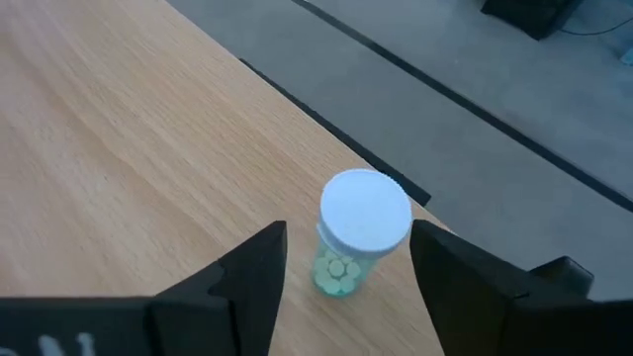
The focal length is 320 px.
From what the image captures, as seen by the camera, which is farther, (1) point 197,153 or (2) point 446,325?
(1) point 197,153

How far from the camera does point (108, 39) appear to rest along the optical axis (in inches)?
8.31

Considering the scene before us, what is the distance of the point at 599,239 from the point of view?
130.1 centimetres

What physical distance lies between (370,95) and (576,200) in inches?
41.06

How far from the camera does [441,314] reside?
8.5 cm

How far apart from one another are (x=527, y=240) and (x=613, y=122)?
102.0 cm

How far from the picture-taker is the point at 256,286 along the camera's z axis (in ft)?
0.23

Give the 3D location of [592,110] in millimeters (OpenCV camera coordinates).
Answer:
(1489, -380, 1736)

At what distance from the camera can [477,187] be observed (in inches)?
54.50

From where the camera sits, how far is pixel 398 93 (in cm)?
166.8

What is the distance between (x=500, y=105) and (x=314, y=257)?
1.87 metres

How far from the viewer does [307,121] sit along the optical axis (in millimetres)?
191

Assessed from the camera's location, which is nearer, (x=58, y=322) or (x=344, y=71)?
(x=58, y=322)

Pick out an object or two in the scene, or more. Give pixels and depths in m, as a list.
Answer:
- teal medicine bottle [361, 232]: 0.089 m

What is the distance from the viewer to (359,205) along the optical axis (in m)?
0.09

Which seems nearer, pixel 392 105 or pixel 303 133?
pixel 303 133

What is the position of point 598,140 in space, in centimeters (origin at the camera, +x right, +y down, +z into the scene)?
(141.4, -19.7, 161.4)

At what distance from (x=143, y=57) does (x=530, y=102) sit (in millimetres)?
2003
